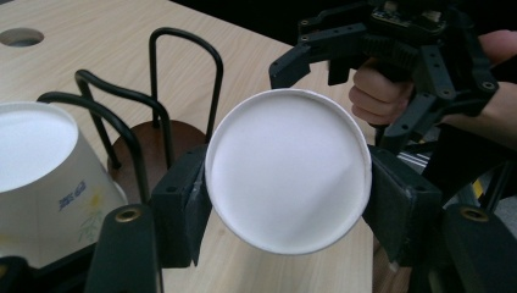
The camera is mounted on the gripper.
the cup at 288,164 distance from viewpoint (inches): 3
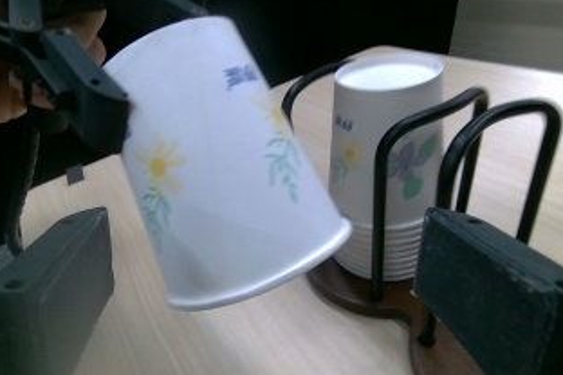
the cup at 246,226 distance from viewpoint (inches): 5
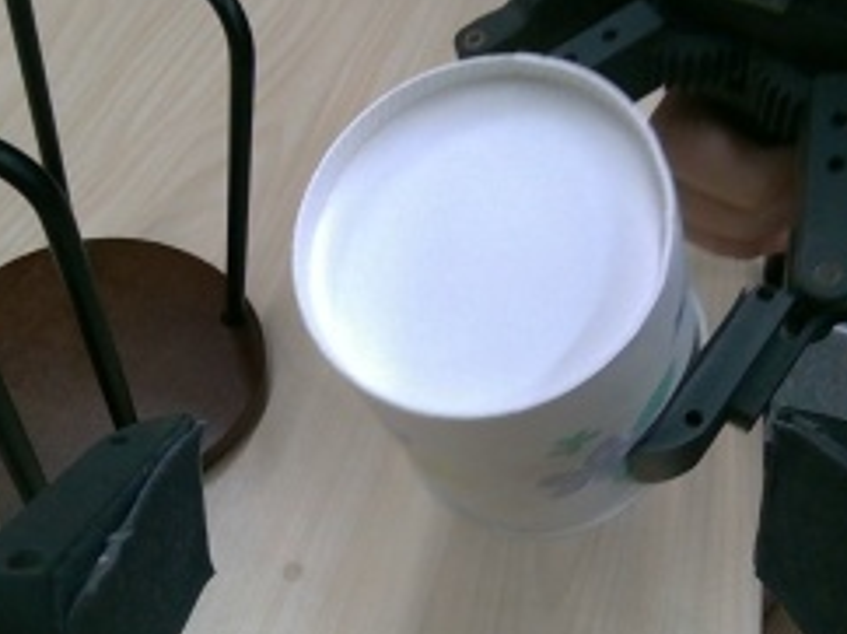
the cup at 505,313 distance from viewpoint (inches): 4
